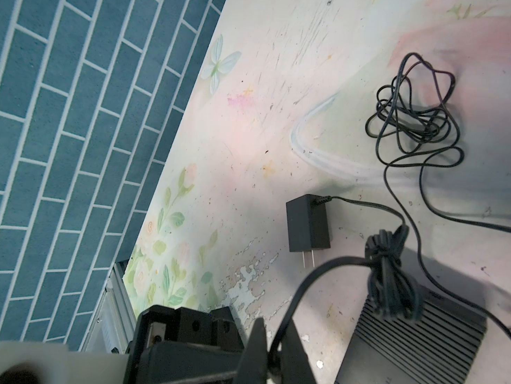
- For alignment with the switch at pixel (408, 345), is a left correction of the hand required? Answer yes or no.
- no
- Going 0.02 m along the direction the fingers point: short of the switch at pixel (408, 345) still? Answer yes or no.
- yes
